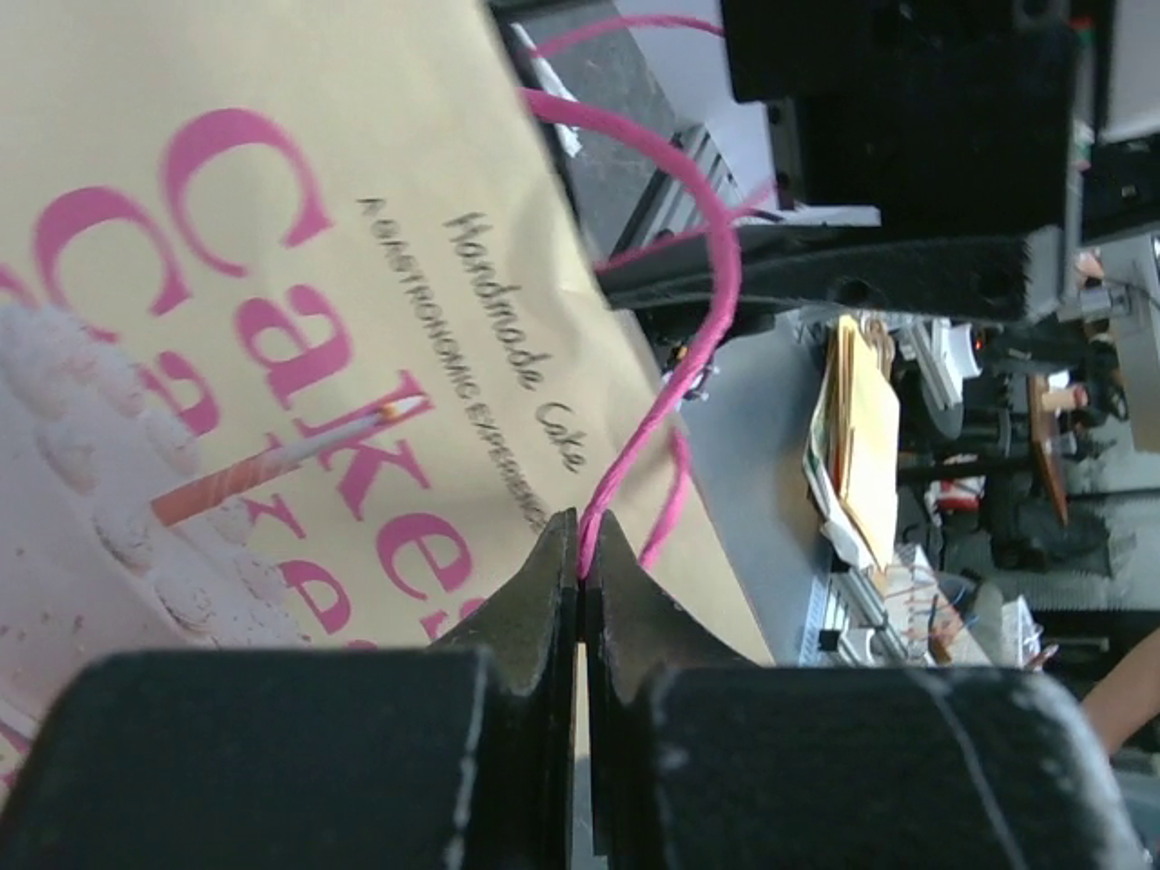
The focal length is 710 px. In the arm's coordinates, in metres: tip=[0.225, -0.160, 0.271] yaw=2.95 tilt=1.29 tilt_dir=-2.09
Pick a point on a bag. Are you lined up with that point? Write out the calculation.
Bag: pixel (296, 200)
Spot straight below the gripper: (464, 541)
Error right in the image ≈ -0.056 m
Error up in the image ≈ 0.063 m
Image right, in the arm's axes = (cos(yaw), sin(yaw)) = (cos(2.95), sin(2.95)) = (-0.982, 0.190)
Image up, in the arm's axes = (-sin(yaw), cos(yaw)) = (-0.190, -0.982)
Move = error right × image right + error up × image up = -0.056 × (-0.982, 0.190) + 0.063 × (-0.190, -0.982) = (0.043, -0.073) m
Target = tip + move = (0.225, -0.160) + (0.043, -0.073) = (0.268, -0.233) m
Length of the move = √(0.043² + (-0.073)²) = 0.085 m
Lined up (within 0.02 m)? 0.085 ≥ 0.02, so no
